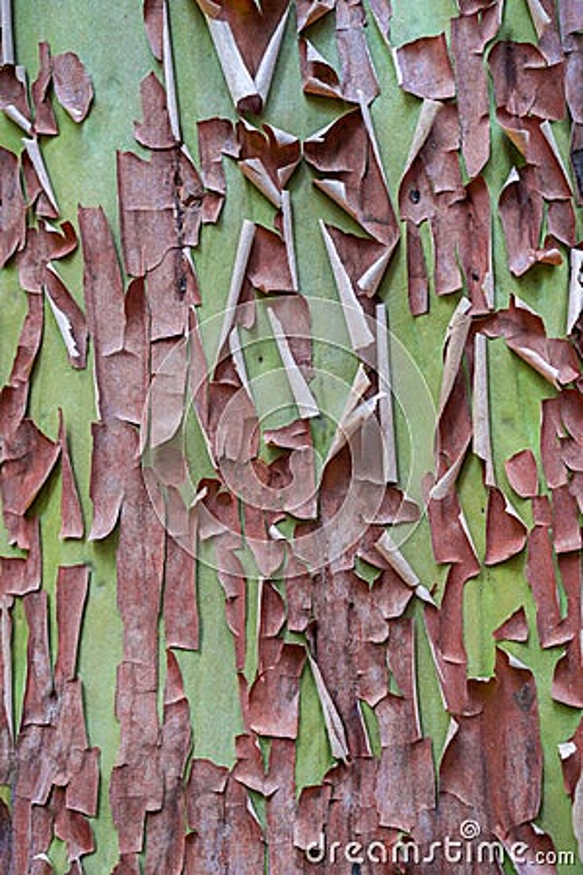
The overall length of the curled bark flake seen at (471, 90) works out to 6 cm.
The estimated depth of the curled bark flake seen at (471, 90) from the camera is 57 cm.
